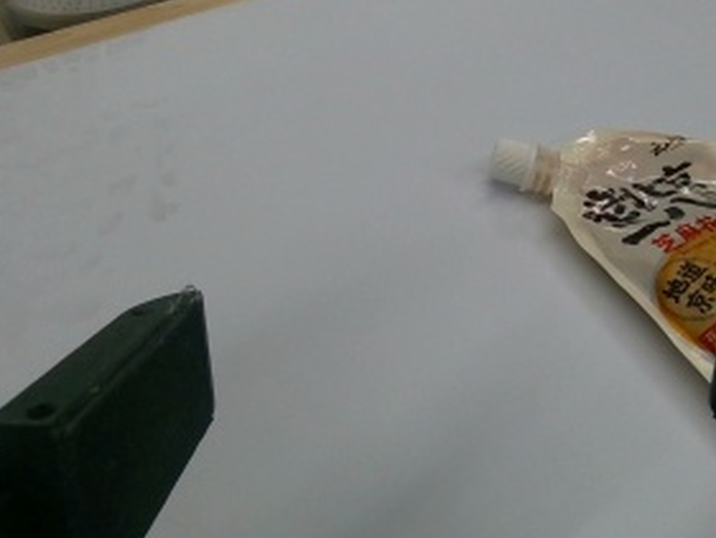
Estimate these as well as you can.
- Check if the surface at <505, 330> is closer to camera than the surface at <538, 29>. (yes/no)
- yes
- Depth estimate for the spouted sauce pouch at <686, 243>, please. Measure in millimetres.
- 187 mm
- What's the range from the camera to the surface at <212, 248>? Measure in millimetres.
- 229 mm
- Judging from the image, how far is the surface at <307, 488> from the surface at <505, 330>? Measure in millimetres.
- 83 mm
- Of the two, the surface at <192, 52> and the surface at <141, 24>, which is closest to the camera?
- the surface at <192, 52>
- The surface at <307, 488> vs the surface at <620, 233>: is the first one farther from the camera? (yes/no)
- no
